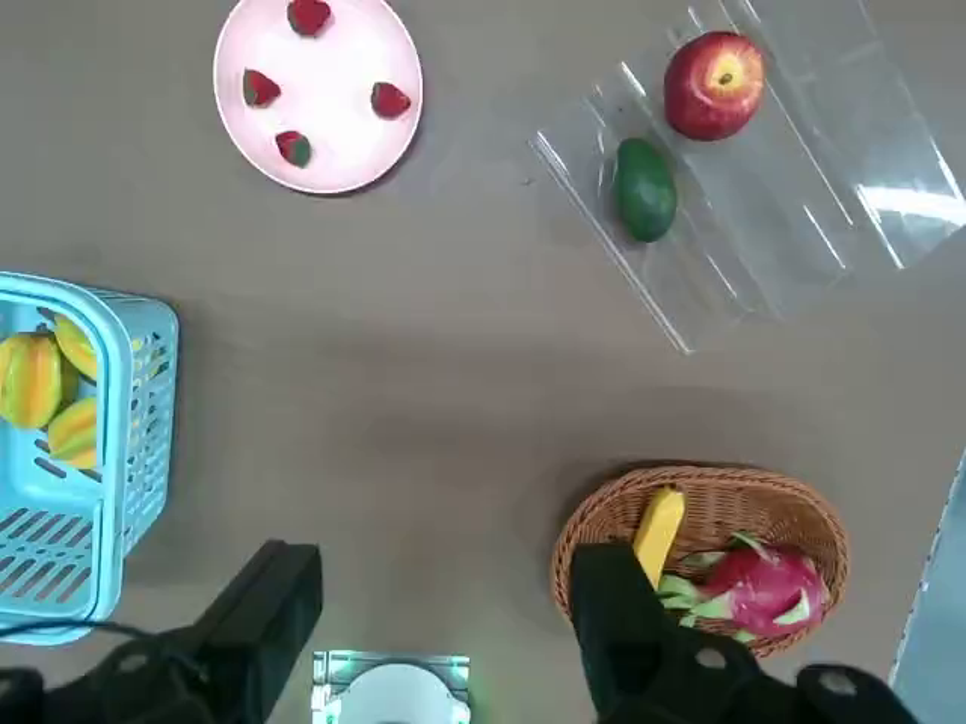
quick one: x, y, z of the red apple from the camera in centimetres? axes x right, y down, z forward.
17.4, -22.0, 44.7
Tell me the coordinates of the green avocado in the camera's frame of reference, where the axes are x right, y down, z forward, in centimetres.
14.5, -16.7, 53.7
